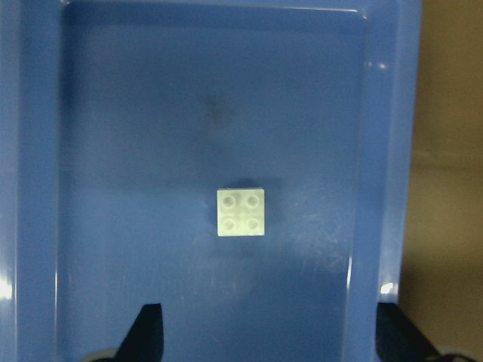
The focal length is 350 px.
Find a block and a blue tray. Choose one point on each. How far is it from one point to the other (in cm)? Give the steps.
Block: at (240, 205), depth ≈ 27.8 cm
Blue tray: at (141, 107), depth ≈ 29.0 cm
Difference in the image plane ≈ 11.5 cm
Depth difference = 29.0 - 27.8 = 1.2 cm
Total distance = √(difference in the image plane² + depth difference²) = √(11.5² + 1.2²) = 11.6 cm
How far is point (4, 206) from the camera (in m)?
0.26
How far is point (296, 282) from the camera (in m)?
0.30
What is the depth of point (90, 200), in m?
0.29
